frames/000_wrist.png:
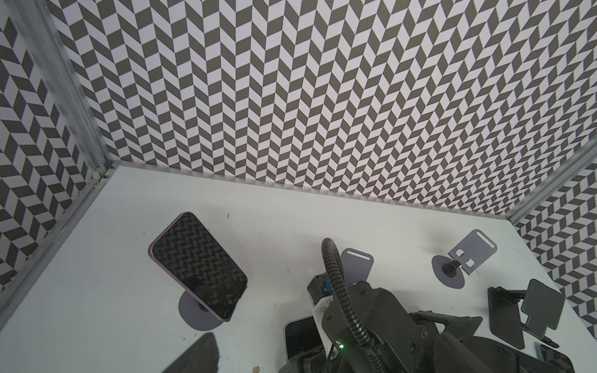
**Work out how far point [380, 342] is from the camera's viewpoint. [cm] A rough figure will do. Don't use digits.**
Seventeen centimetres

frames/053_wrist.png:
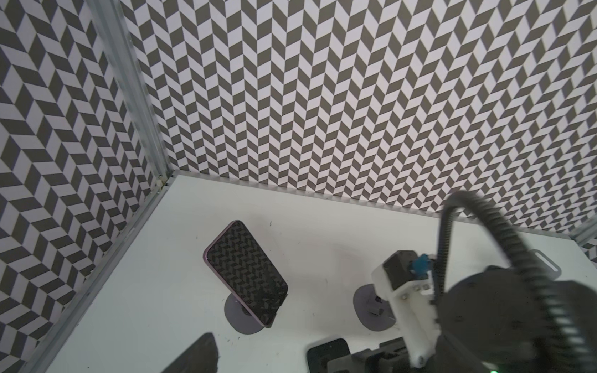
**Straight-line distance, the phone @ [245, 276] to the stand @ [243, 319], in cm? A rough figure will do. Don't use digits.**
Eleven centimetres

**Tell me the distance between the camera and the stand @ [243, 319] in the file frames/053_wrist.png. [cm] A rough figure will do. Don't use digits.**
Thirty-nine centimetres

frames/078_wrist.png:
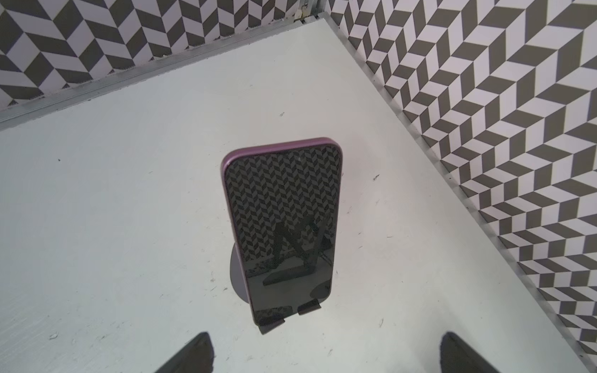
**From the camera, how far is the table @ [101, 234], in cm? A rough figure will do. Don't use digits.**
Twenty-four centimetres

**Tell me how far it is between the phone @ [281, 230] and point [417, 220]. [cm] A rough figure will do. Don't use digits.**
Twenty-five centimetres

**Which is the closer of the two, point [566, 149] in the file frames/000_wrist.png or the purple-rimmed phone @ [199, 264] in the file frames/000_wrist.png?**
The purple-rimmed phone @ [199, 264] in the file frames/000_wrist.png

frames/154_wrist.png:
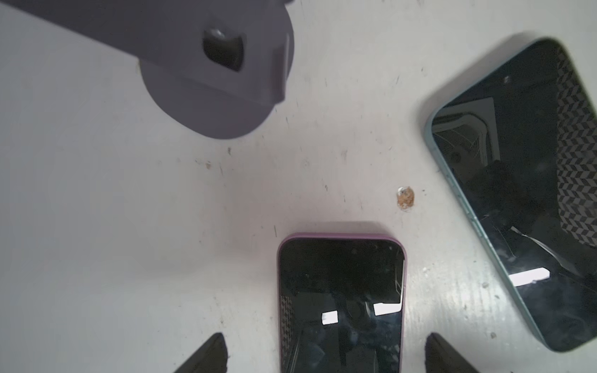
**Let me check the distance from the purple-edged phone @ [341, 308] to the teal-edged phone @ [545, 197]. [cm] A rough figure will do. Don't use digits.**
Twelve centimetres

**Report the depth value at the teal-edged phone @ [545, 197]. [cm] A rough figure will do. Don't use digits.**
Twelve centimetres

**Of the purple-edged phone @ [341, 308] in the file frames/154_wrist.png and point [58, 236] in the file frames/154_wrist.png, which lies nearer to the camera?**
The purple-edged phone @ [341, 308] in the file frames/154_wrist.png

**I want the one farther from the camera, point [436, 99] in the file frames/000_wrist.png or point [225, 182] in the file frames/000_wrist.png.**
Point [225, 182] in the file frames/000_wrist.png

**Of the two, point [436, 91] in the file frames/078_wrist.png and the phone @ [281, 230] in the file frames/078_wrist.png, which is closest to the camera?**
The phone @ [281, 230] in the file frames/078_wrist.png

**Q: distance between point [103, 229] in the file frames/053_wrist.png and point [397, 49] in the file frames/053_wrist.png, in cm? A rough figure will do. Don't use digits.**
Sixty-four centimetres

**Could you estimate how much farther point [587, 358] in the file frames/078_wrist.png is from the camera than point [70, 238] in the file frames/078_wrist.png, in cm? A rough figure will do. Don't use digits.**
Eight centimetres

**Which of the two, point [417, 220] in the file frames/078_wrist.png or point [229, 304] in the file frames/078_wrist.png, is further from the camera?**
Point [417, 220] in the file frames/078_wrist.png

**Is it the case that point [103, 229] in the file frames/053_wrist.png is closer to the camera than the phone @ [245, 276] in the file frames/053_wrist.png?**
Nope

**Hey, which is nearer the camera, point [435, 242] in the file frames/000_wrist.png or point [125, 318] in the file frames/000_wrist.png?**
Point [125, 318] in the file frames/000_wrist.png

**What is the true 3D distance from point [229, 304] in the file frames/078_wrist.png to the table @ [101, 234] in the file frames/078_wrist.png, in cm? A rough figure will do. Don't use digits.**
Thirteen centimetres

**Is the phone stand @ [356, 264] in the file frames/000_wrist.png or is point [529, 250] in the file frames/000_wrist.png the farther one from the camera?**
Point [529, 250] in the file frames/000_wrist.png

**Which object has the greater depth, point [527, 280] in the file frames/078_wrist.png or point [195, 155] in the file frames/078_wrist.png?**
Point [527, 280] in the file frames/078_wrist.png

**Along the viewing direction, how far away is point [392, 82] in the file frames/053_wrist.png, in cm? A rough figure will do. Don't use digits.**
Forty-six centimetres

